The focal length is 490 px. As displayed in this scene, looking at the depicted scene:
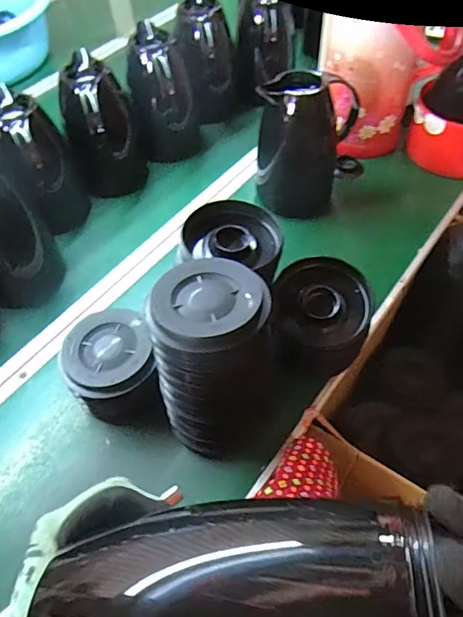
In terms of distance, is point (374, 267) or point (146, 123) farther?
point (146, 123)

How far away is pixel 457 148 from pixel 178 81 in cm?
51.0

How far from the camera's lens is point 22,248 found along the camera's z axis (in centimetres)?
70.5

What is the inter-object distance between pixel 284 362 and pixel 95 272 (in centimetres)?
34.8

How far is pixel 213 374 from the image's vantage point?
0.593 m

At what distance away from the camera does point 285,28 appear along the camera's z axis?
94.1 cm

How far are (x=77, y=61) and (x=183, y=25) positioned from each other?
0.245 meters

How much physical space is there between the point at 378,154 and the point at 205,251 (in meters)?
0.516

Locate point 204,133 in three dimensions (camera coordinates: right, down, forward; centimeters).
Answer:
(-5.2, -34.0, 94.1)

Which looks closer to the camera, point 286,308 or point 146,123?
point 286,308

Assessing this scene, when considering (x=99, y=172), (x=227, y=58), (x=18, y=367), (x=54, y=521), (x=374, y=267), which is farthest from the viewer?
(x=227, y=58)

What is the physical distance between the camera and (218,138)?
37.23 inches

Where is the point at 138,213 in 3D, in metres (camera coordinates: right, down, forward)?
(-0.163, -0.165, 0.849)

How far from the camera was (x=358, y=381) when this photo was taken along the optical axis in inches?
37.79

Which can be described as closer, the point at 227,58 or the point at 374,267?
the point at 374,267

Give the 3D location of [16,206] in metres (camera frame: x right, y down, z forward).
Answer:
(-0.302, -0.143, 0.681)

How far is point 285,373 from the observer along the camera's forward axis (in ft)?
2.036

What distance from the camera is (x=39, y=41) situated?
1141 millimetres

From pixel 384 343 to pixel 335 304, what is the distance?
39.5cm

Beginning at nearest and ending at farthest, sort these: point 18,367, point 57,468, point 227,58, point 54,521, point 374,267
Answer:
1. point 54,521
2. point 57,468
3. point 18,367
4. point 374,267
5. point 227,58

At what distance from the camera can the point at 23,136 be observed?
675mm

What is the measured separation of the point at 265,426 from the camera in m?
0.626

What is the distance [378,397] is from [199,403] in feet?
1.575
